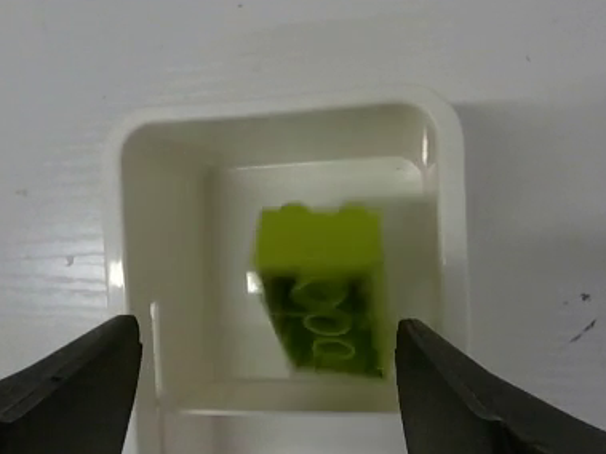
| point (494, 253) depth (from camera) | 21.5 cm. |
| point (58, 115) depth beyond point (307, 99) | 8.0 cm. |
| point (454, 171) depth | 15.9 cm. |
